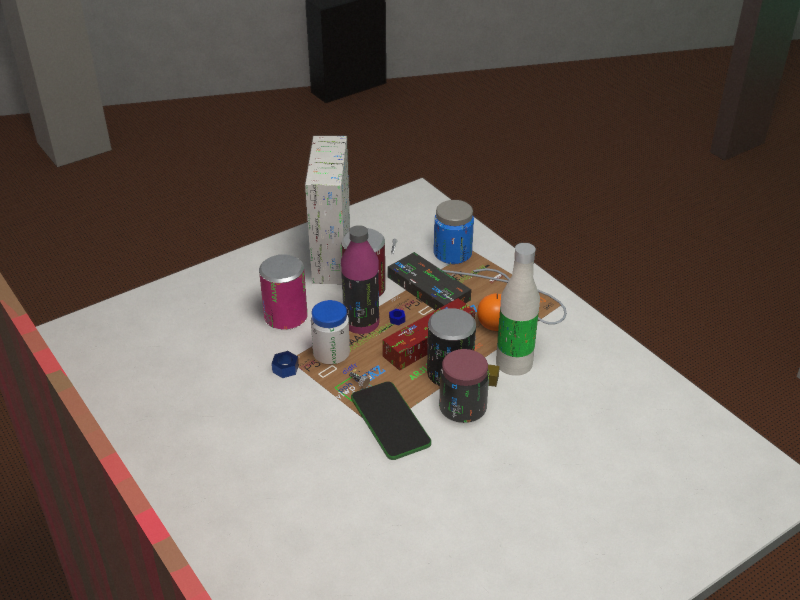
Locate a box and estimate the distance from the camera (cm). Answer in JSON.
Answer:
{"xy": [427, 281], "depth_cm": 178.9}

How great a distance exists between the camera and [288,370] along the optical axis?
1.633m

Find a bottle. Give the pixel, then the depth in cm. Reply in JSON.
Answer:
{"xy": [518, 315], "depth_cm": 156.5}

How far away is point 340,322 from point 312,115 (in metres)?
2.584

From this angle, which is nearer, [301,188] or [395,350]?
[395,350]

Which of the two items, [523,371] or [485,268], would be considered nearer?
[523,371]

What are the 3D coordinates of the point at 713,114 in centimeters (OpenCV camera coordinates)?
(124.4, -73.6, 407.2)

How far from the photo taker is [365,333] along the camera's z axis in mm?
1723

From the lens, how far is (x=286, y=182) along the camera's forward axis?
12.117 feet

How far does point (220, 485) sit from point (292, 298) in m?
0.355

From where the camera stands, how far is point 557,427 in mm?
1557

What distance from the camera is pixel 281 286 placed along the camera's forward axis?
1.665 meters

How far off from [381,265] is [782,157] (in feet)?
8.444

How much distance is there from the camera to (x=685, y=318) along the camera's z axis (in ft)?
10.209

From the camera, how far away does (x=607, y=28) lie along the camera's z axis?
171.93 inches

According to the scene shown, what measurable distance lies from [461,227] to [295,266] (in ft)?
1.043

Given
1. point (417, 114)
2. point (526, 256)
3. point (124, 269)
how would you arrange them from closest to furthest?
point (526, 256), point (124, 269), point (417, 114)

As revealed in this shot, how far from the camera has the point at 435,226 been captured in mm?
1839

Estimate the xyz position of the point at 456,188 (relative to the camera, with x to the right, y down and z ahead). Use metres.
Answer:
(0.202, -0.398, 3.663)
